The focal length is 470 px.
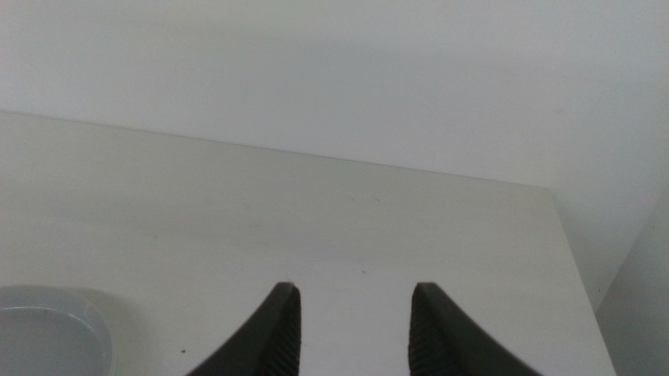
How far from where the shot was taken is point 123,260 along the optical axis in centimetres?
48.2

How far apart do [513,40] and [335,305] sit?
1.201 feet

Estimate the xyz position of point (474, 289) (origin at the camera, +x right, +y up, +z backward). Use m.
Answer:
(0.148, -0.100, -0.478)

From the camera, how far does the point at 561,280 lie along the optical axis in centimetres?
49.7

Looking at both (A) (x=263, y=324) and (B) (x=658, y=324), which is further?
(B) (x=658, y=324)

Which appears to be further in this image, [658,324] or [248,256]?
[658,324]

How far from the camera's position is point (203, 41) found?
601mm

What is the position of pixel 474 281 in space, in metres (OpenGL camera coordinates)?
(0.151, -0.094, -0.488)

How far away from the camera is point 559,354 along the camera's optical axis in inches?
16.56

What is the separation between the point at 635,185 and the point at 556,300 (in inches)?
10.14

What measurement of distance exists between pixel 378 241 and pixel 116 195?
317mm

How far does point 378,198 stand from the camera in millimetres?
596

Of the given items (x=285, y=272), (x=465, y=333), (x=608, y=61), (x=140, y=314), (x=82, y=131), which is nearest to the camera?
(x=465, y=333)

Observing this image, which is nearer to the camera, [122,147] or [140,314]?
[140,314]

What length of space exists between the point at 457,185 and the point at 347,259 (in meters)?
0.216

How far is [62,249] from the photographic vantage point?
48.9 centimetres

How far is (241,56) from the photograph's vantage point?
1.986 feet

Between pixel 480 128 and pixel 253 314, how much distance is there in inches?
22.34

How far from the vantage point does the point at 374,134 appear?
63.8 cm

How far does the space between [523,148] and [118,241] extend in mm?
502

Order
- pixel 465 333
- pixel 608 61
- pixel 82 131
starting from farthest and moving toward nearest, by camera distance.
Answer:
pixel 82 131
pixel 608 61
pixel 465 333

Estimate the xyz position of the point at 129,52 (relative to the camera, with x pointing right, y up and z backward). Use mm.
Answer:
(-261, 181, -624)

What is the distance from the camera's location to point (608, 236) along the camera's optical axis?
0.673m
